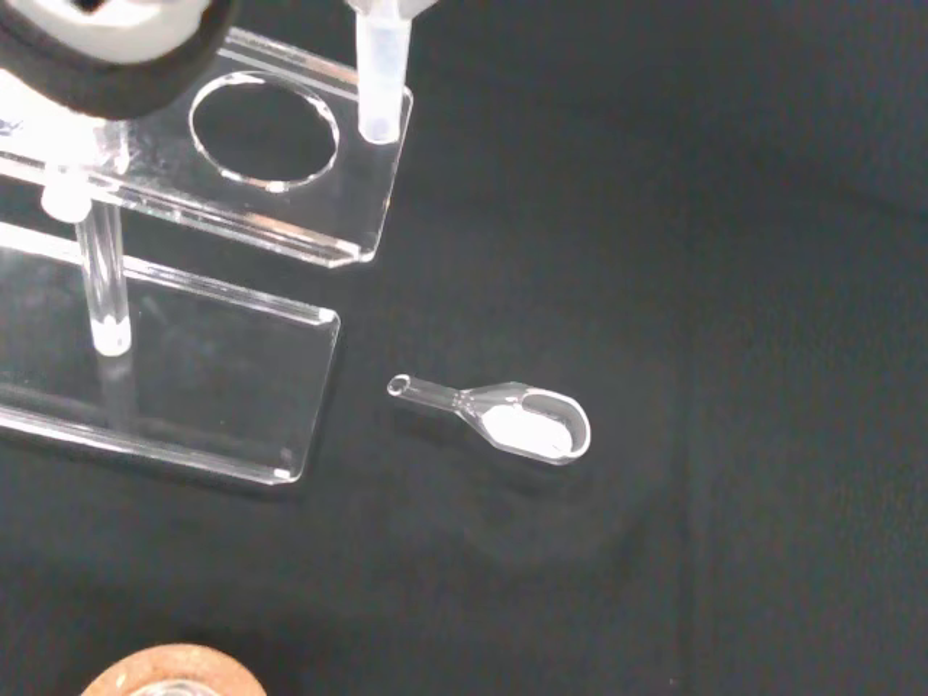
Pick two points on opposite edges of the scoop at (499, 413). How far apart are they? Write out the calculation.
Physical size ~ 10.8 cm
Opposite edges: (389, 384), (591, 438)
Size in the image = sqrt((591 - 389)**2 + (438 - 384)**2) = 209 px
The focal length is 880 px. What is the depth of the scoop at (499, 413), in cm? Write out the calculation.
Depth = focal length * physical size / size in the image = 880 * 10.8 / 209 = 45.5 cm
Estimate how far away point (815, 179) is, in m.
0.620
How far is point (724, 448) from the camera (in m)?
0.493
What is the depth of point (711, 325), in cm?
53.2
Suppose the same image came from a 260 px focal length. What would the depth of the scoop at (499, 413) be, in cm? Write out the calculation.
Depth = focal length * physical size / size in the image = 260 * 10.8 / 209 = 13.4 cm
